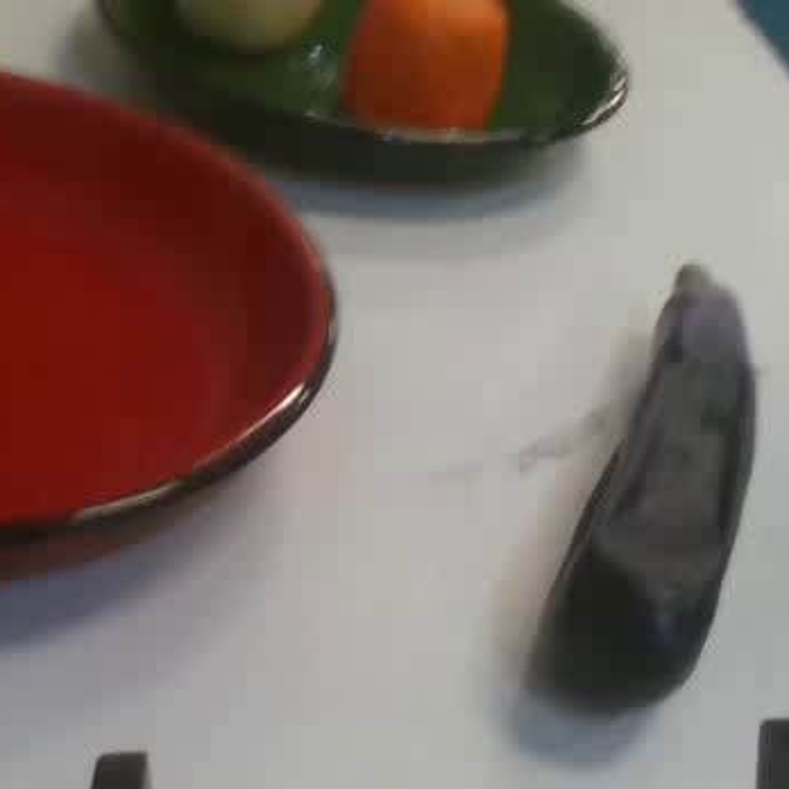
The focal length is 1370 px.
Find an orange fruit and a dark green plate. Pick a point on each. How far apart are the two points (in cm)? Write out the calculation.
Orange fruit: pixel (427, 57), depth ≈ 53.8 cm
Dark green plate: pixel (295, 114), depth ≈ 49.5 cm
Gap in the image plane ≈ 6.4 cm
Depth gap = 53.8 - 49.5 = 4.3 cm
Total distance = sqrt(gap in the image plane^2 + depth gap^2) = sqrt(6.4^2 + 4.3^2) = 7.7 cm
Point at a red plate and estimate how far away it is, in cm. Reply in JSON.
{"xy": [105, 327], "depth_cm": 41.9}
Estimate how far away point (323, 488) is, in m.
0.384
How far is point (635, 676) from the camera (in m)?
0.320
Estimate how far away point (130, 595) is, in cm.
34.1
